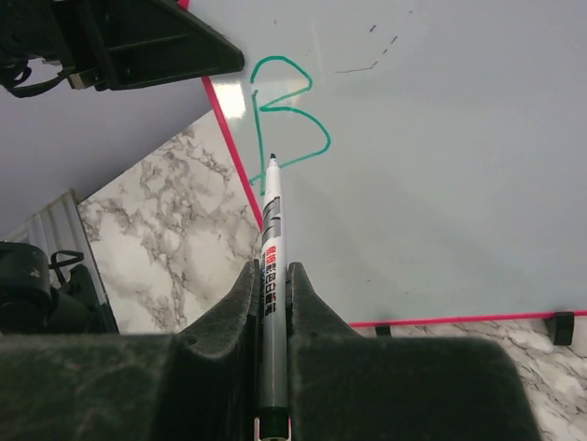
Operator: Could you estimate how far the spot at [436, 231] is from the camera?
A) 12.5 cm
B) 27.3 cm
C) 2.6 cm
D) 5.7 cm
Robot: B
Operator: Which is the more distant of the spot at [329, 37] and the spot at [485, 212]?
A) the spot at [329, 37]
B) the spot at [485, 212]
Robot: B
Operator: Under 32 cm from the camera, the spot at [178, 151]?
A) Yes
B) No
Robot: B
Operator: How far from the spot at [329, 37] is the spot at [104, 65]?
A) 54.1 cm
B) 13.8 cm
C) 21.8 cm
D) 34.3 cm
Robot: B
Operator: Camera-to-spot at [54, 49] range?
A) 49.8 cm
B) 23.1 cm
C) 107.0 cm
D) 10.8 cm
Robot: B
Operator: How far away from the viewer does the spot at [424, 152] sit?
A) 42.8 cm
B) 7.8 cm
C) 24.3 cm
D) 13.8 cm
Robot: C
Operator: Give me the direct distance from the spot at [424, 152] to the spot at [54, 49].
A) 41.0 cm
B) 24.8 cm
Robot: B
